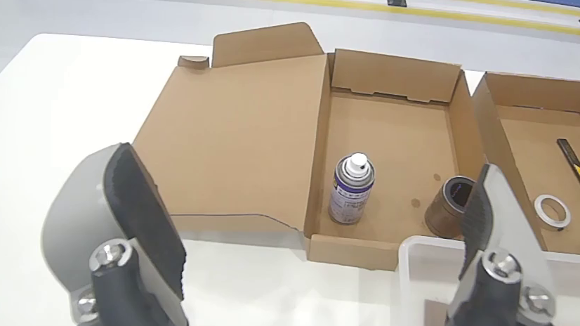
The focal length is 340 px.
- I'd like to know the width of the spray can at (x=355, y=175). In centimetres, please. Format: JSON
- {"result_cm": 4.0}
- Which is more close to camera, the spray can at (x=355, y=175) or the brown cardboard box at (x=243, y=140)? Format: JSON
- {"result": "spray can"}
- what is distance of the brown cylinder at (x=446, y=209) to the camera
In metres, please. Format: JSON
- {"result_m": 0.384}
